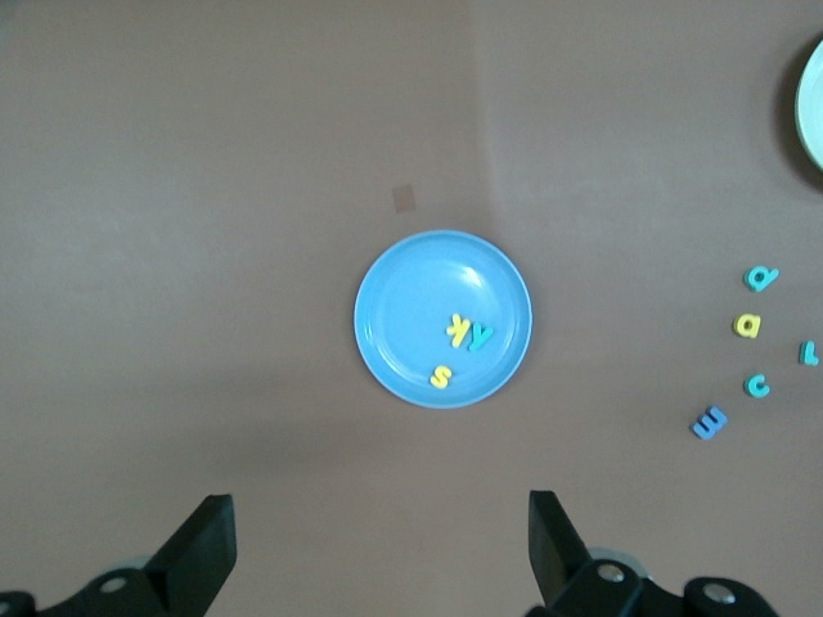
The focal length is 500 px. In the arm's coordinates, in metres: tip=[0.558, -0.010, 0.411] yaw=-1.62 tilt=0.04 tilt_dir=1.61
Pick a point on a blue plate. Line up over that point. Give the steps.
Blue plate: pixel (412, 295)
Where the gripper would land: (420, 335)
Error right in the image ≈ -0.009 m
Error up in the image ≈ 0.047 m
Image right, in the arm's axes = (cos(yaw), sin(yaw)) = (cos(-1.62), sin(-1.62)) = (-0.049, -0.999)
Image up, in the arm's axes = (-sin(yaw), cos(yaw)) = (0.999, -0.049)
Move = error right × image right + error up × image up = -0.009 × (-0.049, -0.999) + 0.047 × (0.999, -0.049) = (0.047, 0.007) m
Target = tip + move = (0.558, -0.010) + (0.047, 0.007) = (0.605, -0.003) m
Distance to move = √(0.047² + 0.007²) = 0.048 m
Lined up to begin with (within 0.02 m)? 0.048 ≥ 0.02, so no
